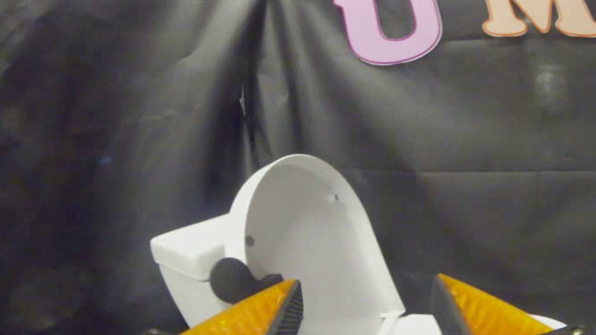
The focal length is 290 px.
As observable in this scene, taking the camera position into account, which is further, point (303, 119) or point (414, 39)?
point (303, 119)

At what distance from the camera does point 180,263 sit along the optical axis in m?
0.273

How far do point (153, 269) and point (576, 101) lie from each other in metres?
1.107

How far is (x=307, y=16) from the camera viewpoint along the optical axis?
0.844 meters

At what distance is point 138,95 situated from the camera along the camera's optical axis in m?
0.581

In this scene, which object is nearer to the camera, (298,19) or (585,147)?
(585,147)

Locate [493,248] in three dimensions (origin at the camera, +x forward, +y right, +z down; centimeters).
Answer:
(59.3, 49.6, 24.9)

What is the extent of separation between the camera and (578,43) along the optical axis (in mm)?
386

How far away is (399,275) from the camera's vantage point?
0.769 m

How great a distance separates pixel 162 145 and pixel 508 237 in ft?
2.909

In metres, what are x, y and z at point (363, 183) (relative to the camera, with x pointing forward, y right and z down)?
(0.805, 0.187, 0.052)

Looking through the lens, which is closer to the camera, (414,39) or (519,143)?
(519,143)

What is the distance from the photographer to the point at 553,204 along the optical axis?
49.0 centimetres

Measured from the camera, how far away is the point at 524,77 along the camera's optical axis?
50.7cm

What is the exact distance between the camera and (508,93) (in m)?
0.542

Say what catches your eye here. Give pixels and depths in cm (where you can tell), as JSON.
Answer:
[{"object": "toilet lid", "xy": [312, 259]}, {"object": "tank", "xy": [184, 259], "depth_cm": 26.8}]

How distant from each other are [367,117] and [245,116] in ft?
1.142

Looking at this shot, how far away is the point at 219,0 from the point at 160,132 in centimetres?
48.7
